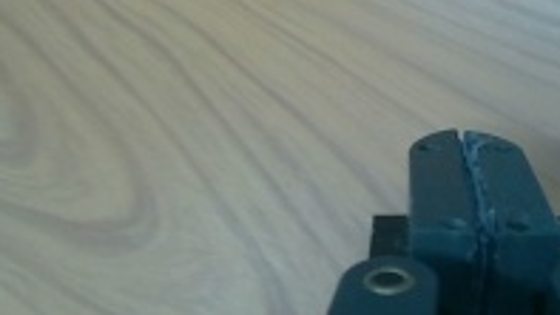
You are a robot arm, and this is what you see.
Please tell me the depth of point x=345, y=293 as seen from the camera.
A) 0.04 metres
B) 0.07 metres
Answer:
B)
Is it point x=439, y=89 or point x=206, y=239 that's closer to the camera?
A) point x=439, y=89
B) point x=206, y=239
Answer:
A)
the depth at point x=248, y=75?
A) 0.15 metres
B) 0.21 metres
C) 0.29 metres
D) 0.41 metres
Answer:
A)
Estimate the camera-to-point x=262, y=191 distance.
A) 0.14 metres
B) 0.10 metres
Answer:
A)
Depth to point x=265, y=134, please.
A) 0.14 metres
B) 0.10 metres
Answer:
A)
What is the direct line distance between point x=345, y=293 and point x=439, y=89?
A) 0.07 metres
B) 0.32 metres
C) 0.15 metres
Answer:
A)
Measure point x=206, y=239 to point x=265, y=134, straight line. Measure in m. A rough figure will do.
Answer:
0.03 metres.
